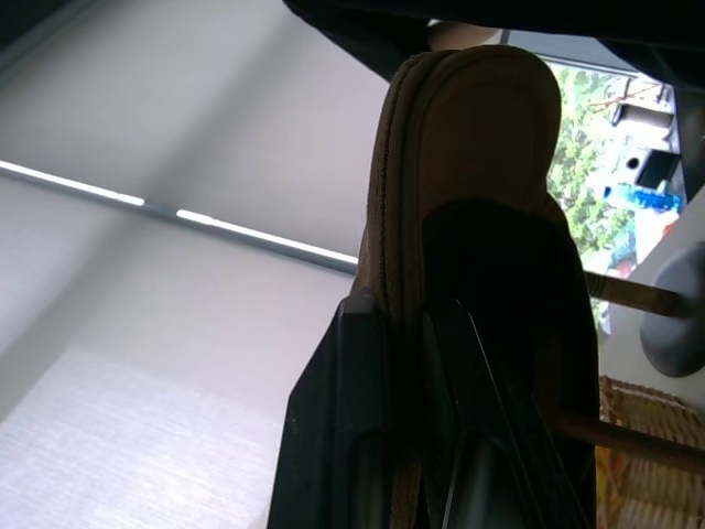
the spot at pixel (380, 150) distance from viewpoint (mm) = 88
the spot at pixel (465, 53) depth value (mm) = 103
depth diff the spot at pixel (652, 327) - the spot at pixel (408, 302) (mm) = 447
point-to-point distance the spot at pixel (292, 438)–the spot at pixel (408, 302) (mm) = 32
lens-to-spot at pixel (292, 438) distance (mm) = 62
the spot at pixel (414, 348) depth from viewpoint (mm) = 79
the spot at pixel (412, 382) distance from lens (mm) = 78
